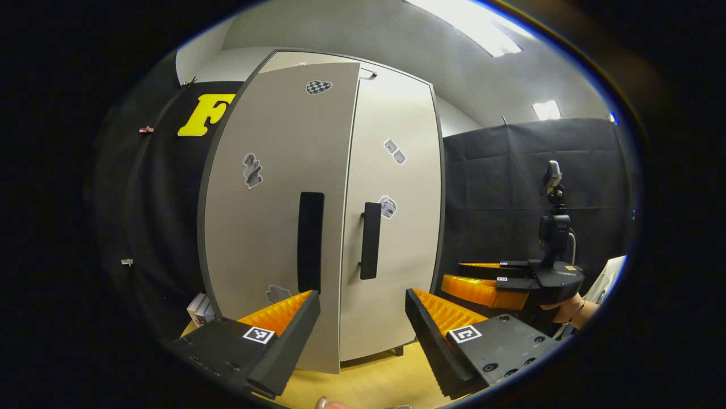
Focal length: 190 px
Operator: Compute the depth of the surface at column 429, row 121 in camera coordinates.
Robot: ~42.8 centimeters
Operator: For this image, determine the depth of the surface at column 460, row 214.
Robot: ~102.7 centimeters
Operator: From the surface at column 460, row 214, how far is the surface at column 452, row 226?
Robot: ~10.1 centimeters
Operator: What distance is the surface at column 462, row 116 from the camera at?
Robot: ~176.2 centimeters
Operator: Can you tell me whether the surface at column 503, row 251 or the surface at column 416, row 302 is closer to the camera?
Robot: the surface at column 416, row 302
